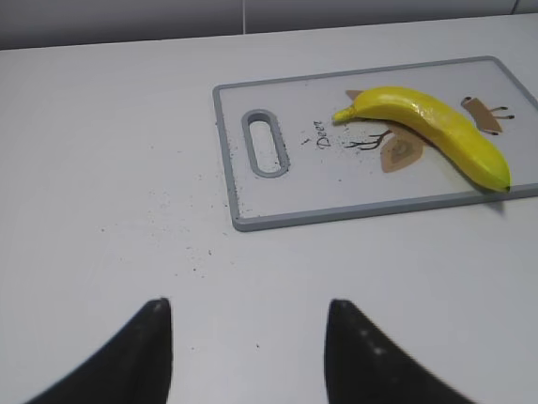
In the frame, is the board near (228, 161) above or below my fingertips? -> Above.
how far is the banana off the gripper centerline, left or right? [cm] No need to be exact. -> Right: 20cm.
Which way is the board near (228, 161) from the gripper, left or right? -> Left.
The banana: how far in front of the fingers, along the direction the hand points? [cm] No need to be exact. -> 36cm.
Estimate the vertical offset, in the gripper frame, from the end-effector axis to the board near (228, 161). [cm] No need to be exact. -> Down: 5cm.
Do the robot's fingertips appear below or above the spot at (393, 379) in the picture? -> Above.
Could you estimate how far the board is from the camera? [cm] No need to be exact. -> 49cm.
